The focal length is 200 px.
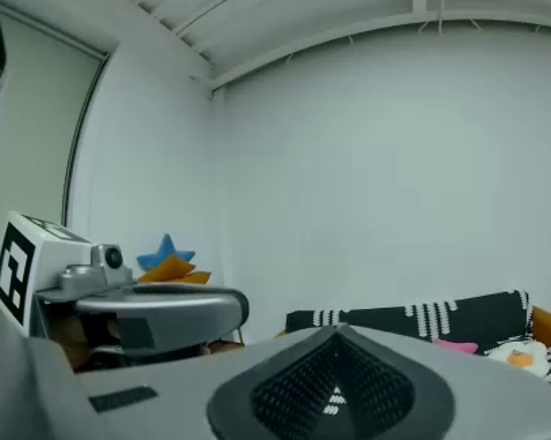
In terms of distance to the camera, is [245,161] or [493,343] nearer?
[493,343]

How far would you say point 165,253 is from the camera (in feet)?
4.448

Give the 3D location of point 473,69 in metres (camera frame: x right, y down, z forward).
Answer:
(1.347, -1.165, 0.828)

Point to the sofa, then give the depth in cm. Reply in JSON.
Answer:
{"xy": [440, 320], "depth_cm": 82.9}

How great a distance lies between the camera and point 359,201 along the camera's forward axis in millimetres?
1230

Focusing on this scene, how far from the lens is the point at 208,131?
1942mm

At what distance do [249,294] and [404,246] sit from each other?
1234mm

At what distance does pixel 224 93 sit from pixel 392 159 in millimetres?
1841

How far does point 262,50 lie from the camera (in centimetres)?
162.5

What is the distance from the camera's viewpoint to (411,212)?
105.2 cm

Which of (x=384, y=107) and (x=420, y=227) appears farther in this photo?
(x=384, y=107)

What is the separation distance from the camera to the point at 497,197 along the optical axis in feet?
2.482

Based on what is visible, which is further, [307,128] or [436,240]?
[307,128]

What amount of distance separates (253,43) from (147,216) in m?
1.724

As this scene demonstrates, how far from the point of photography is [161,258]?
4.369 ft

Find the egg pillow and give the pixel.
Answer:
(521, 355)

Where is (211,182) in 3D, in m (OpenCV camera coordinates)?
(-0.587, -0.333, 1.884)

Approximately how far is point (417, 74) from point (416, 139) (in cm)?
56.3

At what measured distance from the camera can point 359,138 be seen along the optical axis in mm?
1263
